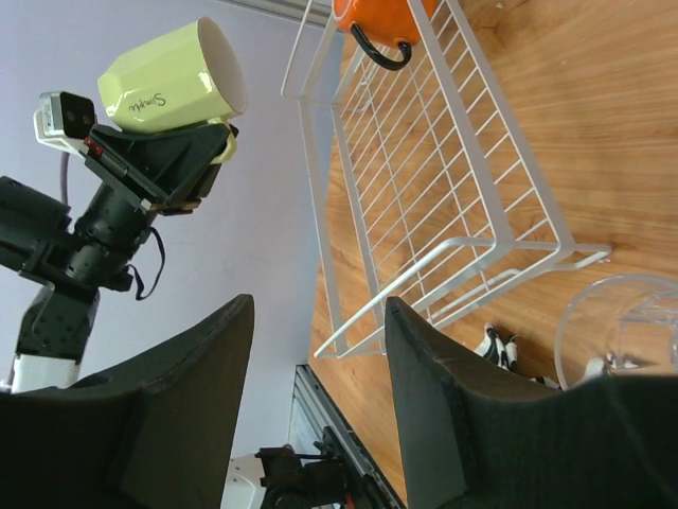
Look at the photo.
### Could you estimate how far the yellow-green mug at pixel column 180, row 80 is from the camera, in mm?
328 millimetres.

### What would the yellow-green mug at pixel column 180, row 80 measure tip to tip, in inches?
4.7 inches.

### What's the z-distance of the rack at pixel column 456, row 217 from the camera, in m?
0.418 metres.

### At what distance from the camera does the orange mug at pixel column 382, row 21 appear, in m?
0.417 metres.

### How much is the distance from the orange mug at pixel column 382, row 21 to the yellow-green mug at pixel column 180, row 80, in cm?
21.7 centimetres.

